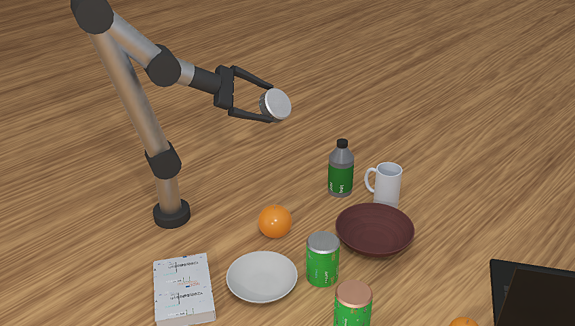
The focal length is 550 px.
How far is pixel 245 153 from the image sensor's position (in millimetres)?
1695

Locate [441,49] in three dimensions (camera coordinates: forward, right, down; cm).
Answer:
(238.2, 67.1, -49.6)

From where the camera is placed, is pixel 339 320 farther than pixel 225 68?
No

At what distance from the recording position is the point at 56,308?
1.184m

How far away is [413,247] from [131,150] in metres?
0.921

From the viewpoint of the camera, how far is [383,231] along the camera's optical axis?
137.6cm

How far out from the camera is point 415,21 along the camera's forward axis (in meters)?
2.685

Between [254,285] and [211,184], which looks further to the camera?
[211,184]

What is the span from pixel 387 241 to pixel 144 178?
721 millimetres

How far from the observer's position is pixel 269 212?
1.330 m

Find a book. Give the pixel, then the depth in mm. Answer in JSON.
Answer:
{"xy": [183, 291], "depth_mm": 1177}

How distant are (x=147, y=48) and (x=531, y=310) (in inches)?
36.85

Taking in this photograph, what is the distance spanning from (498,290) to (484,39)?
159.2cm

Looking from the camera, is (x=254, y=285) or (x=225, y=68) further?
(x=225, y=68)

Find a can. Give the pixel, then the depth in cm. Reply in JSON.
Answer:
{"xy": [275, 104], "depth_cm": 137.5}

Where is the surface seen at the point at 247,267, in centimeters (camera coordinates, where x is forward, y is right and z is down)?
(126.3, -9.2, 24.3)

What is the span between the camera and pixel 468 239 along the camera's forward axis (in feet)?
4.439

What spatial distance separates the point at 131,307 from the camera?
1184 millimetres

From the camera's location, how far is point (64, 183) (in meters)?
1.576

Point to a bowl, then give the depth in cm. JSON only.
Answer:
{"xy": [262, 276], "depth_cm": 125.0}
